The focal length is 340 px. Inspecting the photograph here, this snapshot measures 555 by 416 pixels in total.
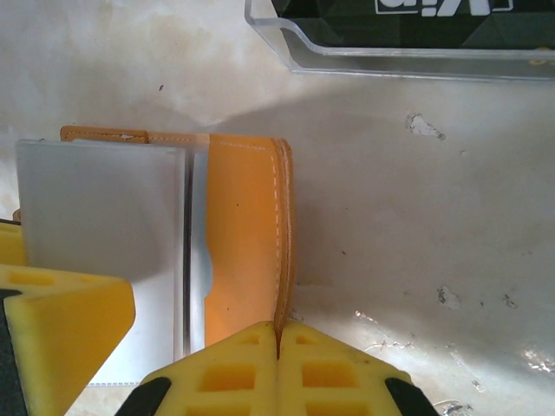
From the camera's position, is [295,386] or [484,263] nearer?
[295,386]

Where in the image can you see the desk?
(416, 217)

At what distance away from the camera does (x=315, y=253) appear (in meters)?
0.12

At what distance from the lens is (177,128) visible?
0.14m

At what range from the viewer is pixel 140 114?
6.01 inches

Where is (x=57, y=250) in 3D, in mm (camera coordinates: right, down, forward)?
(-75, 13, 115)

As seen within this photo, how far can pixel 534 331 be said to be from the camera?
0.10 metres

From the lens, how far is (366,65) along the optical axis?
108 mm

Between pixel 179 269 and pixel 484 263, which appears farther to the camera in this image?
pixel 179 269

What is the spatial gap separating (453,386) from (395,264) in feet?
0.14

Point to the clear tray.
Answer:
(390, 52)

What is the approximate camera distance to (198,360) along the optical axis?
0.07 m

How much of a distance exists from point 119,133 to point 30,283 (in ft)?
0.28

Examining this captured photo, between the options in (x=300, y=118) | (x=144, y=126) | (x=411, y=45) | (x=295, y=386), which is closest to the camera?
(x=295, y=386)

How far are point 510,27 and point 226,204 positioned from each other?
3.54 inches

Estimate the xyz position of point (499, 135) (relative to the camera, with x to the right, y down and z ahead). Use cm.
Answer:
(6.3, -2.2, 9.5)

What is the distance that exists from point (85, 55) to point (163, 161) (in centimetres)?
9.3

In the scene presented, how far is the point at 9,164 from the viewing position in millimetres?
203

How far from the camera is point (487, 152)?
97mm
